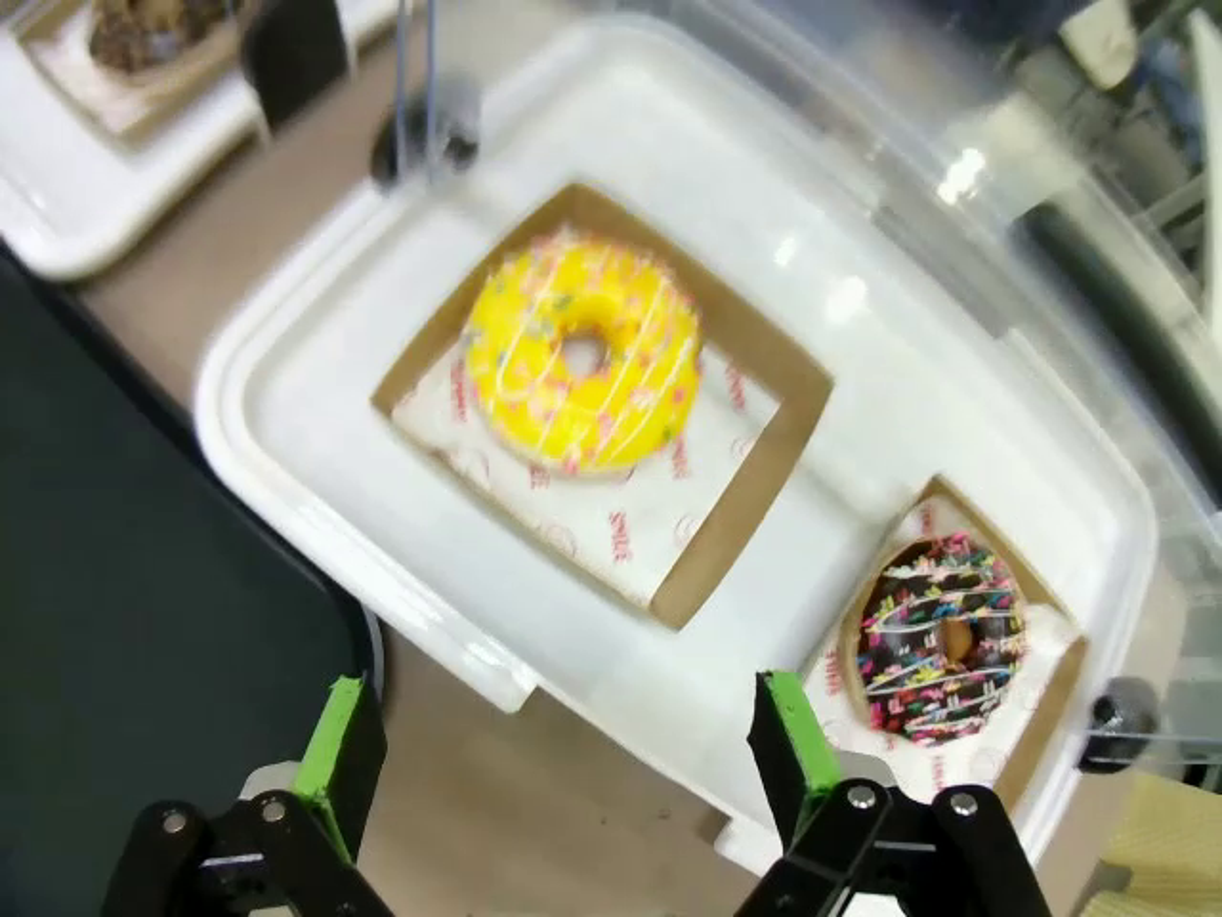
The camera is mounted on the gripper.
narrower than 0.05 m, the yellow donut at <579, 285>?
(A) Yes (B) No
(B)
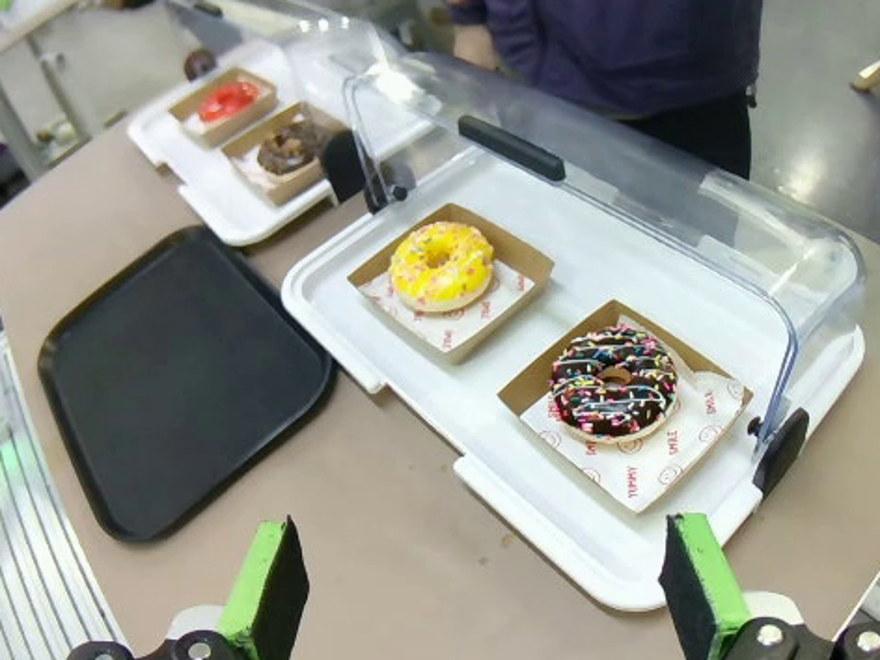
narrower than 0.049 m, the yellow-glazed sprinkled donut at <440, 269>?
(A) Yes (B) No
(B)
